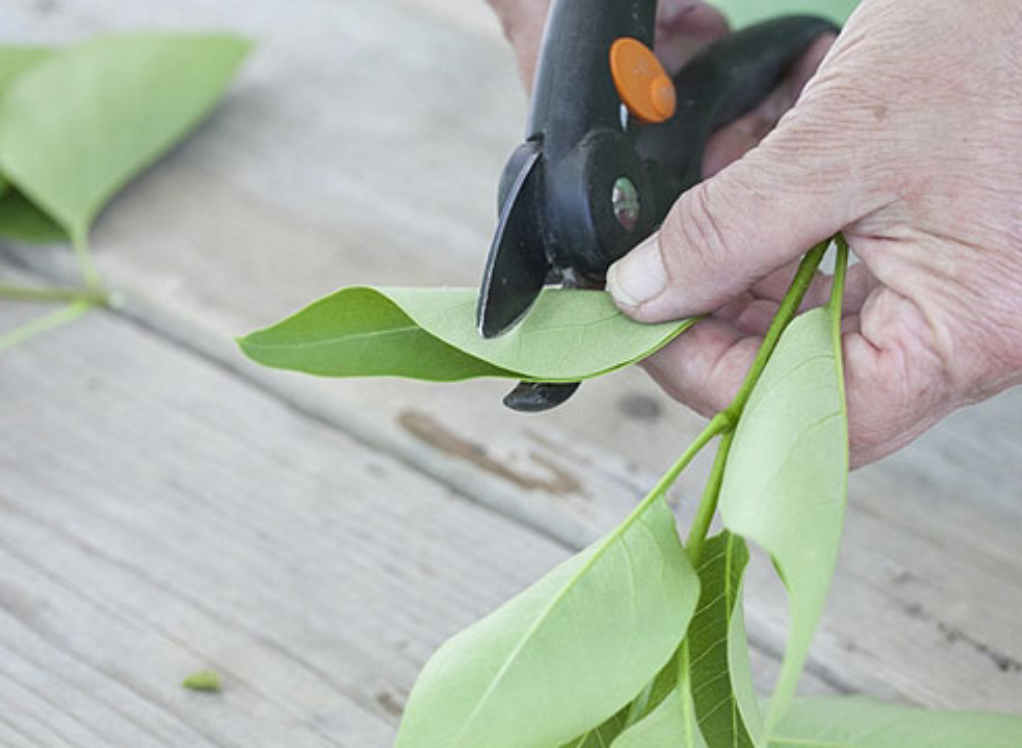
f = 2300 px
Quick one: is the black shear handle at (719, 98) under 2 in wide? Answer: Yes
